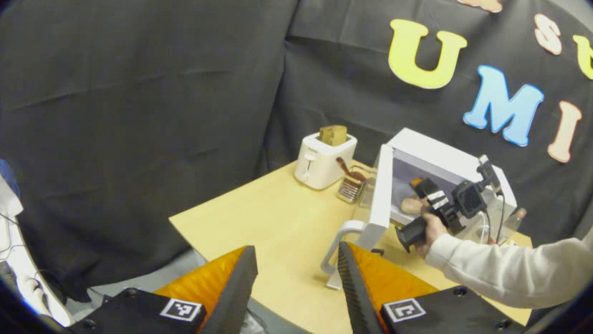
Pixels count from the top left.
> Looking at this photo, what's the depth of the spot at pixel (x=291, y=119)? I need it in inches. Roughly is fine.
47 inches
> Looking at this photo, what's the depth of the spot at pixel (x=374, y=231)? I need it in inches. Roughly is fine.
12 inches
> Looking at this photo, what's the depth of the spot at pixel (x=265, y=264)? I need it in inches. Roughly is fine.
19 inches
